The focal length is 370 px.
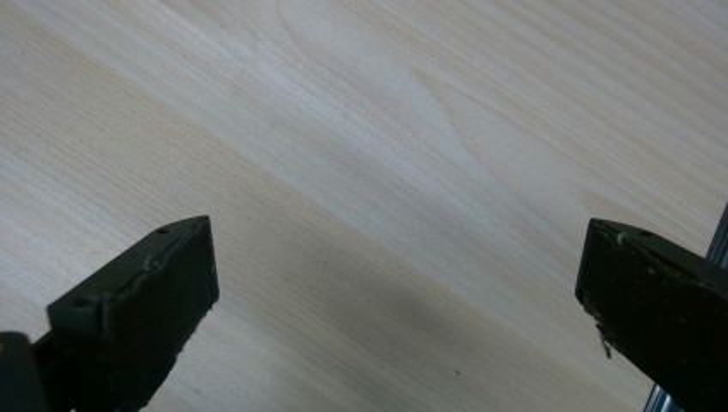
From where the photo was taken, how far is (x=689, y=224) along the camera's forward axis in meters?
0.159

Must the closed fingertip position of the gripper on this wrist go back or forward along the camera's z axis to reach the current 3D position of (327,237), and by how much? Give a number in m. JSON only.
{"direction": "forward", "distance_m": 0.028}

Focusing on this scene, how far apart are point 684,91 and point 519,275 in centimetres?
12.0

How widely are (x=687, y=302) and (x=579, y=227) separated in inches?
3.82

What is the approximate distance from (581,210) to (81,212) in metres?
0.192

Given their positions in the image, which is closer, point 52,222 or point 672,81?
point 52,222

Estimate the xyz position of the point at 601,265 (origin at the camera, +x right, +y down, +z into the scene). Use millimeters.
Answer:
(52, 13, 81)

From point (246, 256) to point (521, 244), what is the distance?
106 mm

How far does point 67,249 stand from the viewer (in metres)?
0.129

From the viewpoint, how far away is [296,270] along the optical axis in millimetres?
137

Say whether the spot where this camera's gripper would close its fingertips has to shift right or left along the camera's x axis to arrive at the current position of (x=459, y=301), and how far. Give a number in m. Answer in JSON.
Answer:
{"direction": "right", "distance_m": 0.028}

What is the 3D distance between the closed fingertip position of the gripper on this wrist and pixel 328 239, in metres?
0.036

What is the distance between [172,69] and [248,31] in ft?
0.110

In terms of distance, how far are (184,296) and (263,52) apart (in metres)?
0.109

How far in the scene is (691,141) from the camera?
0.166m

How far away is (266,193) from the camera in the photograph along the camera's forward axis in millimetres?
141

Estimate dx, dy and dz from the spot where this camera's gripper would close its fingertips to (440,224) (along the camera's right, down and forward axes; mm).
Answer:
(21, 1, 34)

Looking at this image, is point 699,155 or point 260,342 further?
point 699,155

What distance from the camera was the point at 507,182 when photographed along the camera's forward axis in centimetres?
15.3

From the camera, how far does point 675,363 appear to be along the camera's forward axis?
0.066 m

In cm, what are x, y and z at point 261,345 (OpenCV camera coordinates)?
(-3.6, 4.9, 13.1)

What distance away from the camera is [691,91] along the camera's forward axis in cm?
17.1

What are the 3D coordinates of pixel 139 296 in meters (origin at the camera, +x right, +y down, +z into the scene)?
(-0.038, 0.015, 0.063)

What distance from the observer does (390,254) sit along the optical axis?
142 mm

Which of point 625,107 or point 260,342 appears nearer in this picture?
point 260,342
